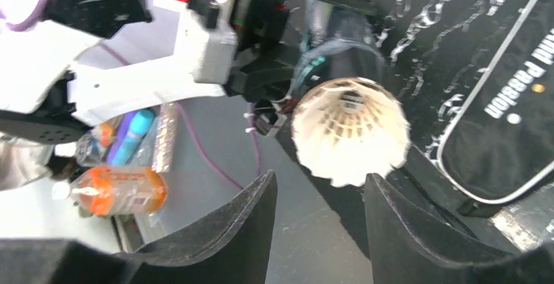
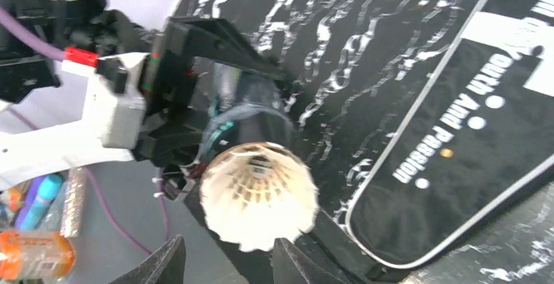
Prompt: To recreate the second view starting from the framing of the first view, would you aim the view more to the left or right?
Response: right

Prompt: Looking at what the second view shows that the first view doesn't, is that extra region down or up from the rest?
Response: up

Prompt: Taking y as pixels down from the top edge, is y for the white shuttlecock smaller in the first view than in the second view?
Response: yes

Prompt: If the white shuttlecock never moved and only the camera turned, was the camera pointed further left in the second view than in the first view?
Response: no

